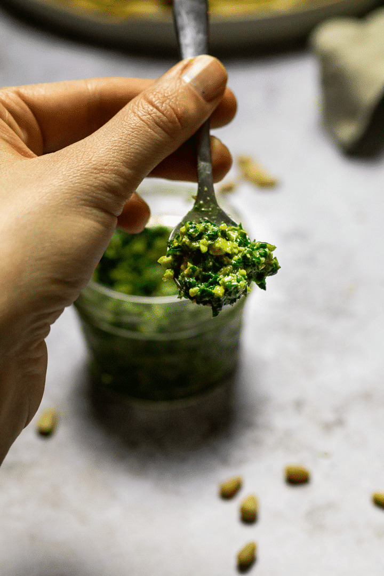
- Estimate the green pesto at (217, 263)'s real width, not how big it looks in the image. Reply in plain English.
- The real width of the green pesto at (217, 263) is roughly 3.9 centimeters.
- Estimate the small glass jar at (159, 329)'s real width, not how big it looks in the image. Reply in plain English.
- The real width of the small glass jar at (159, 329) is roughly 6.3 centimeters.
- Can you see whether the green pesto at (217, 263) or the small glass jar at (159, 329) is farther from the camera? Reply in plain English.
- When the green pesto at (217, 263) and the small glass jar at (159, 329) are compared by camera distance, the farther is the small glass jar.
